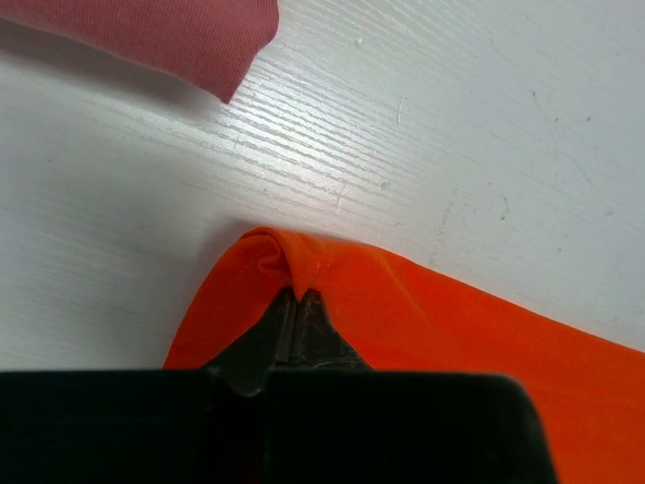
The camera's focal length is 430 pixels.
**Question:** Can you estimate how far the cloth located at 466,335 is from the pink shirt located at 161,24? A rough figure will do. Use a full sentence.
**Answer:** The 3D distance between the pink shirt located at 161,24 and the cloth located at 466,335 comes to 19 cm.

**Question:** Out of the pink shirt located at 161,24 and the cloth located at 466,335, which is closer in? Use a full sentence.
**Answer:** Between the pink shirt located at 161,24 and the cloth located at 466,335, the one closer to the camera is the pink shirt.

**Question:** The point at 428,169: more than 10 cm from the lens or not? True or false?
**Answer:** True.

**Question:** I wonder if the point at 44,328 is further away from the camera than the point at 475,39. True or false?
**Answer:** False.

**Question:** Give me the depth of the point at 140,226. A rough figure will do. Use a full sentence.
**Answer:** Seen from the camera, the point at 140,226 lies at a depth of 17 cm.

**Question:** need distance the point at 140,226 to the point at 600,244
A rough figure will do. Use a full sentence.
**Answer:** Measured point to point, the point at 140,226 and the point at 600,244 are 24 cm apart.

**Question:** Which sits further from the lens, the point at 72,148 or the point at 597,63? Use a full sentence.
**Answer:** Depth comparison of the point at 597,63 and the point at 72,148: the farther is the point at 597,63.

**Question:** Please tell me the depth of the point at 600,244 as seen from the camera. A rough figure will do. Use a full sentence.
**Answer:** The estimated depth of the point at 600,244 from the camera is 24 cm.

